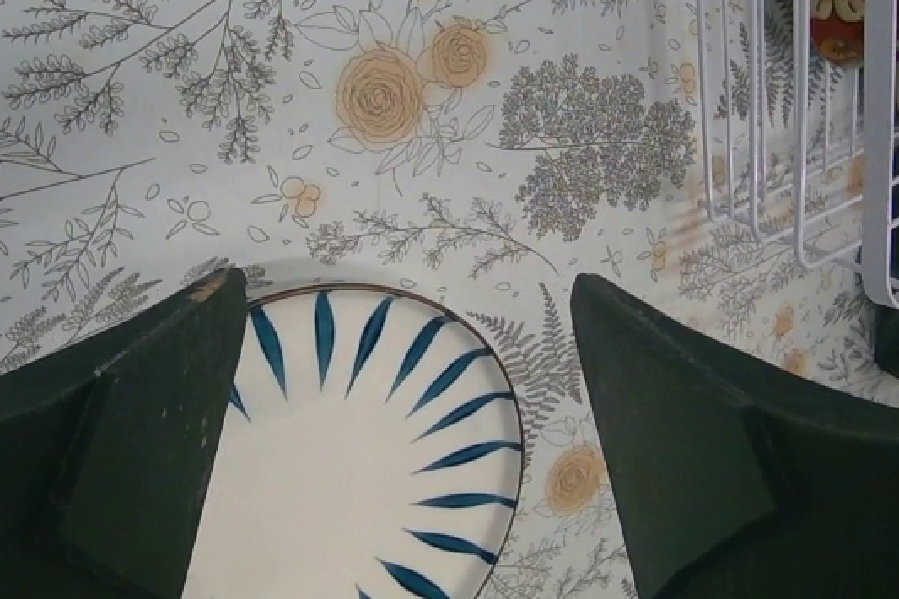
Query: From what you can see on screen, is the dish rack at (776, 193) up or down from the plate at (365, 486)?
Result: Up.
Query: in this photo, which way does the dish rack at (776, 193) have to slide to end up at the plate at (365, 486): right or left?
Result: Left.
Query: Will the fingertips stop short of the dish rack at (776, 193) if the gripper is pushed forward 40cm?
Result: No.
